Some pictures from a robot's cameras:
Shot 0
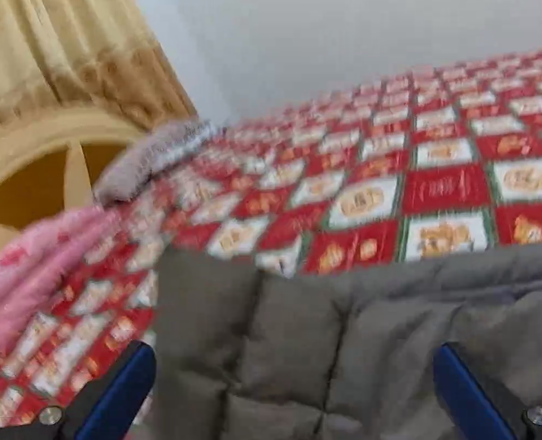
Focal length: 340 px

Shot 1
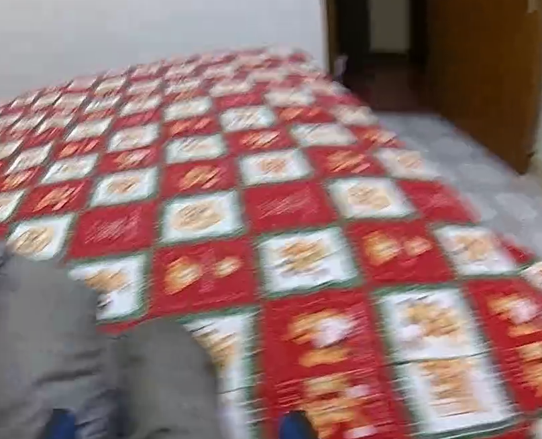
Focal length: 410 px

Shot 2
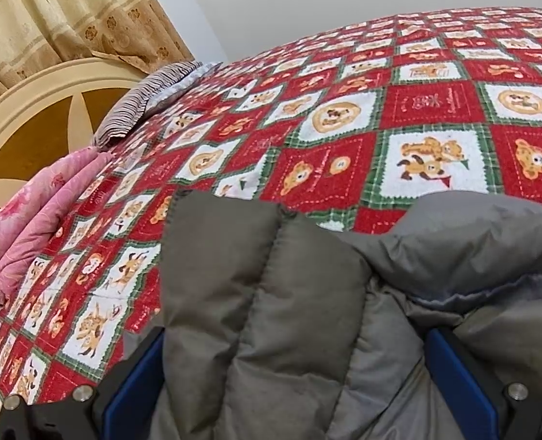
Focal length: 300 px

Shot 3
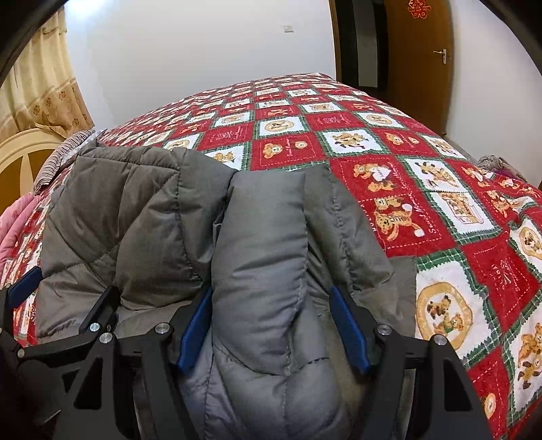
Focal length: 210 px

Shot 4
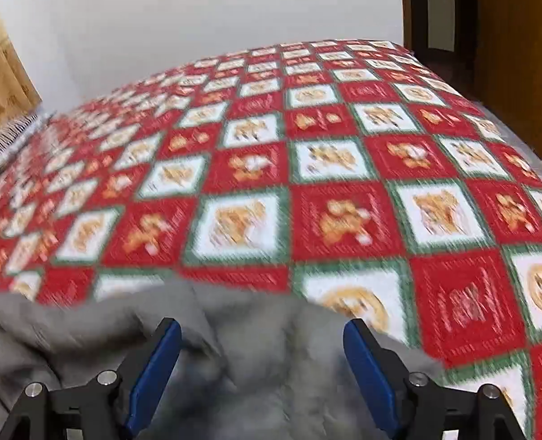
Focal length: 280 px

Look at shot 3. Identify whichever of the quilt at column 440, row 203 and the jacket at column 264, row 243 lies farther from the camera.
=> The quilt
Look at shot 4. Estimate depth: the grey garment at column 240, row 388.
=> 5.1 inches
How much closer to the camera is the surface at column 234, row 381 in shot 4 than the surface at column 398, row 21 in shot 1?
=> 144.2 inches
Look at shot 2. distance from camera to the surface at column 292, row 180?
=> 9.9 inches
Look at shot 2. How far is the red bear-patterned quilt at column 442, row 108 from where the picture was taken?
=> 9.0 inches
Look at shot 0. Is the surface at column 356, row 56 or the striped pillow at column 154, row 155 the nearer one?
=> The striped pillow at column 154, row 155
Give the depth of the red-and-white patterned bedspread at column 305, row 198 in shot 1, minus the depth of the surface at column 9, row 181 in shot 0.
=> -20.7 inches
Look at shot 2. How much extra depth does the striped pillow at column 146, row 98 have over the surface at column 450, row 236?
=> 40.5 inches
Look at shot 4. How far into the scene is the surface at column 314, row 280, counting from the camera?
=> 8.0 inches
